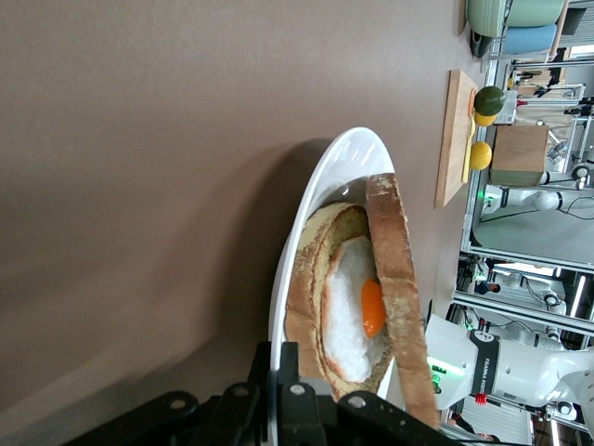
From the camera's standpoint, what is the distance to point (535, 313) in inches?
49.98

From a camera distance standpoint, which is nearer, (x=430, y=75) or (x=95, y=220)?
(x=95, y=220)

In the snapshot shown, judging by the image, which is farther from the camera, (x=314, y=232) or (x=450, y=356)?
(x=450, y=356)

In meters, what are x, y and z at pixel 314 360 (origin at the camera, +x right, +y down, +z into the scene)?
(0.006, 0.060, 0.163)

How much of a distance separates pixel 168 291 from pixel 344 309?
8.8 cm

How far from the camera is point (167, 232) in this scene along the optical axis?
13.2 centimetres

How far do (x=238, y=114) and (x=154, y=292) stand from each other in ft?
0.266

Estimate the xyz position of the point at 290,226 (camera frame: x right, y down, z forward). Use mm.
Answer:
(-6, -1, 209)

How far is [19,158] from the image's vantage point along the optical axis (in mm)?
88

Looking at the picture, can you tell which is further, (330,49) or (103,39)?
(330,49)

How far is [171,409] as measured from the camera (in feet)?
0.347

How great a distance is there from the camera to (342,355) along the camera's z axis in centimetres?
17.7

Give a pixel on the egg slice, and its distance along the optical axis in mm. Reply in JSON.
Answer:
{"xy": [357, 311], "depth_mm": 187}

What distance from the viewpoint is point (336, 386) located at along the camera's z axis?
6.65 inches

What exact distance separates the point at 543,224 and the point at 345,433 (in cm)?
266.5

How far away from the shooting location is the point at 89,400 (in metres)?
0.115

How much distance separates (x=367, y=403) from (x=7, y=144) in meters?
0.118

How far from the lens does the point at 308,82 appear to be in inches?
7.95
